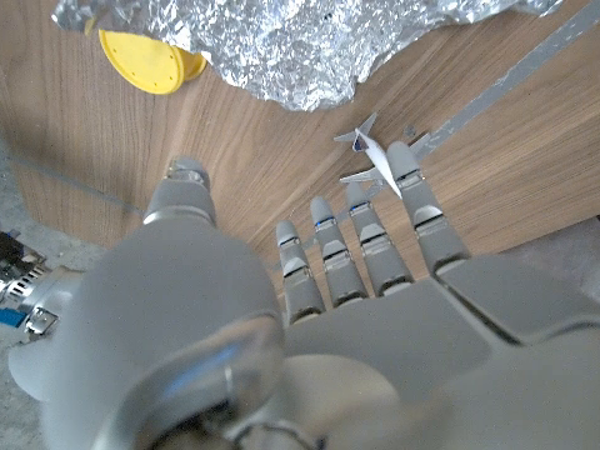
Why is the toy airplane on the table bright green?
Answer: The toy airplane isn't green; it's mostly white.
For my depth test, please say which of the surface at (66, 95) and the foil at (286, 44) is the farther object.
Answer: The surface at (66, 95)
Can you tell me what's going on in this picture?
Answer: A grey robotic hand reaches over a wood-grain table holding a small toy airplane, a crumpled sheet of foil and a round yellow object.
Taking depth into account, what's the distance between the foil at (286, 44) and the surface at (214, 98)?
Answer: 0.115 meters
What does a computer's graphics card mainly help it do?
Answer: Render images and video
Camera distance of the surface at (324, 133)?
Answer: 0.339 meters
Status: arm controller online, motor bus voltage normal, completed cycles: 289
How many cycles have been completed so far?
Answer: 289 cycles
